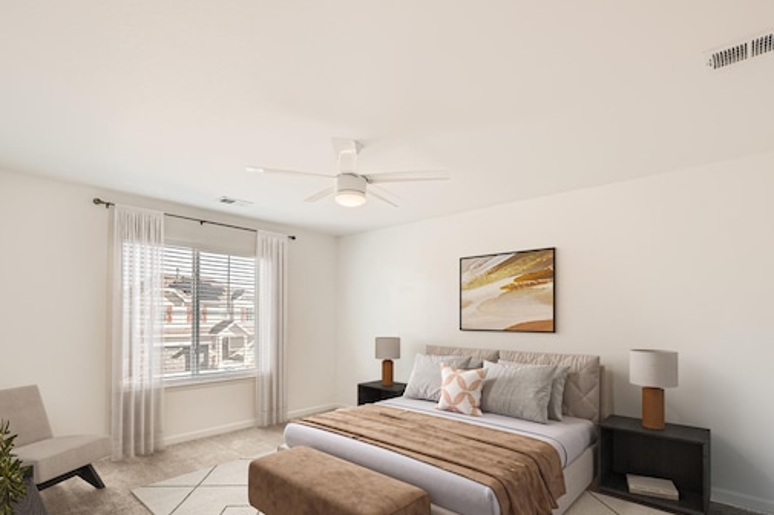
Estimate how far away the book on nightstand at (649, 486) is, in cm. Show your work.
Edge pixels: (627, 483), (679, 492)
True size ≈ 38.5 cm
Apparent size = √((679 - 627)² + (492 - 483)²) = 53 px
Focal length ≈ 420 px
Distance from the camera = focal length × true size / apparent size = 420 × 38.5 / 53 = 305.1 cm
